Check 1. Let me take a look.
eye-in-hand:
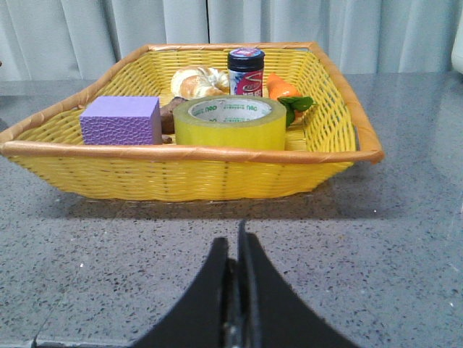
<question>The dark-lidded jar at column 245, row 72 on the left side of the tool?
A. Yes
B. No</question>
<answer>B</answer>
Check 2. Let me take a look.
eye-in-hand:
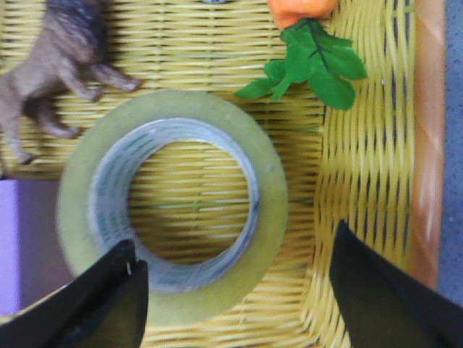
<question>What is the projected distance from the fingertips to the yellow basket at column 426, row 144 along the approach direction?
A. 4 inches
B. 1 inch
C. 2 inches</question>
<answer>C</answer>
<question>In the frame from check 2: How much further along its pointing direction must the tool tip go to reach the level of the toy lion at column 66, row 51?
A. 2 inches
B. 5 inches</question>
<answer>B</answer>
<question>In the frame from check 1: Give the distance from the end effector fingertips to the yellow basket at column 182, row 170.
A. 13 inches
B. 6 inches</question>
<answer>B</answer>
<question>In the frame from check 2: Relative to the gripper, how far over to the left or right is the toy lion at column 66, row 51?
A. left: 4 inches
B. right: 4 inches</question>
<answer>A</answer>
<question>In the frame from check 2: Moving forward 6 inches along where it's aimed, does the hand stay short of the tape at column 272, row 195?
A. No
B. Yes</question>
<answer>A</answer>
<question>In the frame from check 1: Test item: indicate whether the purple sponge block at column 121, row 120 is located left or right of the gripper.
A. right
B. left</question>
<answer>B</answer>
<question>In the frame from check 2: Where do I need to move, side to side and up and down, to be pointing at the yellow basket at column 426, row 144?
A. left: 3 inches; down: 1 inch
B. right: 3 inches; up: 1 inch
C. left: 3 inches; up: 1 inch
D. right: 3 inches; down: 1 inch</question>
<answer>B</answer>
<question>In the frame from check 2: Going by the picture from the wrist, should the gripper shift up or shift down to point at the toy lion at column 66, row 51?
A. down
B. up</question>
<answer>B</answer>
